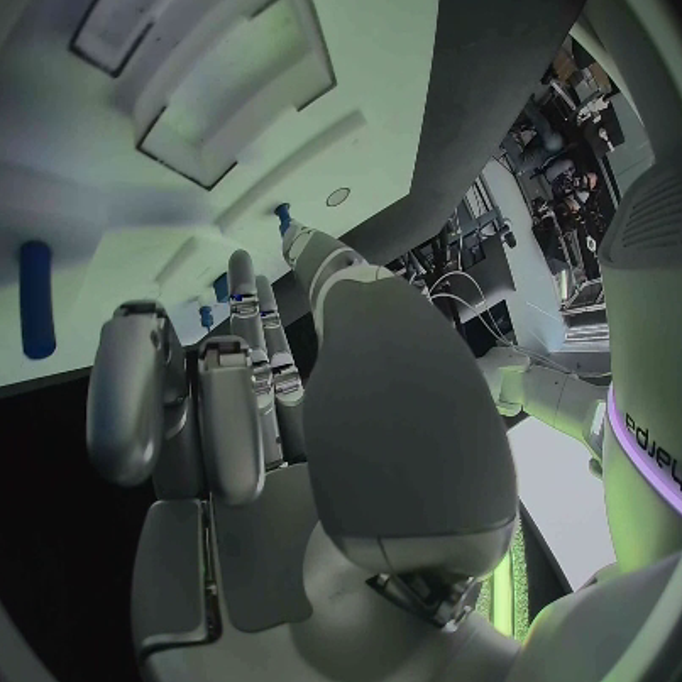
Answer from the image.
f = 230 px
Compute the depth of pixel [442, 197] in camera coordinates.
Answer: The image puts pixel [442, 197] at a depth of 13.2 inches.
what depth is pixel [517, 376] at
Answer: Along the camera's viewing axis, pixel [517, 376] is 15.7 inches out.
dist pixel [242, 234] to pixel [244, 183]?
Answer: The straight-line distance between pixel [242, 234] and pixel [244, 183] is 1.6 inches.
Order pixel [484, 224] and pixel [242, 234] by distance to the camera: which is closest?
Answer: Comparing how far pixel [484, 224] and pixel [242, 234] are from the camera, the nearer is pixel [242, 234].
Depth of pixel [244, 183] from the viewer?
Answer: Looking through the camera, pixel [244, 183] is about 4.5 inches away.
